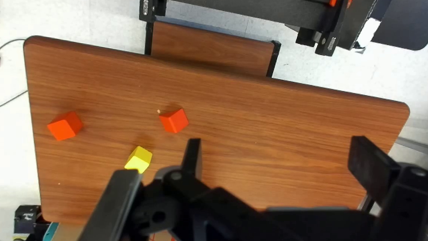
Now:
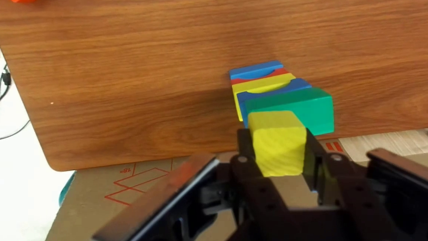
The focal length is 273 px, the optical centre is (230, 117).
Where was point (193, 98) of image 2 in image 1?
hidden
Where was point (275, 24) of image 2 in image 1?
[220, 175]
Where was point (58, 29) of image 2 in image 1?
[78, 147]
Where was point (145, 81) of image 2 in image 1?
hidden
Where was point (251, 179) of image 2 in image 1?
on the gripper
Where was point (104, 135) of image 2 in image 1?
[88, 207]
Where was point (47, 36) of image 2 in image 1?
[70, 149]
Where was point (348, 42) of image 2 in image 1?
[263, 194]
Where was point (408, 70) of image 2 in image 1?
hidden
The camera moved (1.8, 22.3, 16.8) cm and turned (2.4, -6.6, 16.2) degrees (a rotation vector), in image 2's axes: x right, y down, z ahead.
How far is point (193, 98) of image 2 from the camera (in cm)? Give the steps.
In image 1: hidden, so can't triangulate
Depth by eye ~ 34.0 cm
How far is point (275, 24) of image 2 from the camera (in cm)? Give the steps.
In image 1: (220, 175)
Lens distortion: small
Corrected for the turn = (220, 175) rotated by (-2.4, 6.6, -16.2) degrees = (270, 183)
Shift in y = 183 - 24 = 159 px
Pixels from centre = 183 - 117 = 66 px
Depth = (focal length * move down - pixels from centre * move ahead) / shift = (273 * 22.3 - 66 * 16.8) / 159 = (6087.9 - 1108.8) / 159 = 4979.1 / 159 = 31.3 cm
